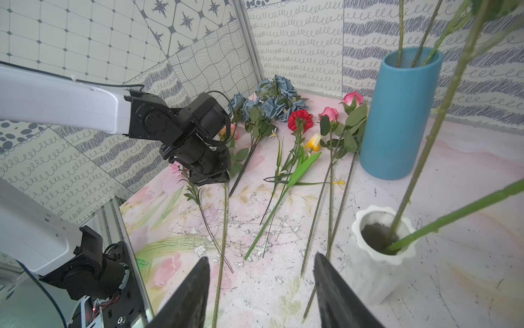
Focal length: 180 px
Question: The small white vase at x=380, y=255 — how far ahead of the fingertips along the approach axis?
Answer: approx. 4.4 cm

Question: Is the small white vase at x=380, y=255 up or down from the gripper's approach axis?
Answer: down

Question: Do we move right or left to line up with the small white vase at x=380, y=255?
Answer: right

